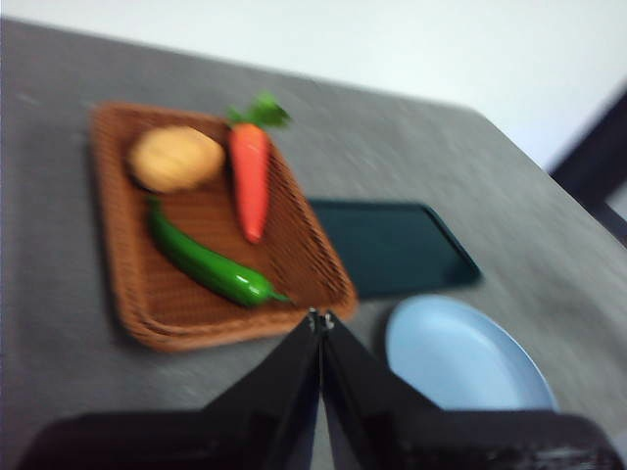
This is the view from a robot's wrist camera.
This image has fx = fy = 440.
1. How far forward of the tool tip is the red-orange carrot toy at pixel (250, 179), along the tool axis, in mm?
about 352 mm
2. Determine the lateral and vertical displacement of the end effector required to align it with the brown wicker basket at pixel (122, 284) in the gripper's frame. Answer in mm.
left: 137 mm / down: 68 mm
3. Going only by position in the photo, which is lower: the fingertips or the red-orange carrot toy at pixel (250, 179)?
the fingertips
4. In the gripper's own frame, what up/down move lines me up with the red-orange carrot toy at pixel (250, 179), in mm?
down: 39 mm
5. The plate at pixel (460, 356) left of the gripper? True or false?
false
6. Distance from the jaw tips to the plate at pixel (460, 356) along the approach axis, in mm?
about 301 mm
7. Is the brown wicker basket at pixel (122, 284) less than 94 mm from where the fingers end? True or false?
false
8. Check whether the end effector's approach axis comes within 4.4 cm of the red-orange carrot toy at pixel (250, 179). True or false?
false
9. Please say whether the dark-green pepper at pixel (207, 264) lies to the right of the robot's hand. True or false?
false
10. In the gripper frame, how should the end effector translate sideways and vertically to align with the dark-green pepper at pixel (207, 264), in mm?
left: 98 mm / down: 86 mm
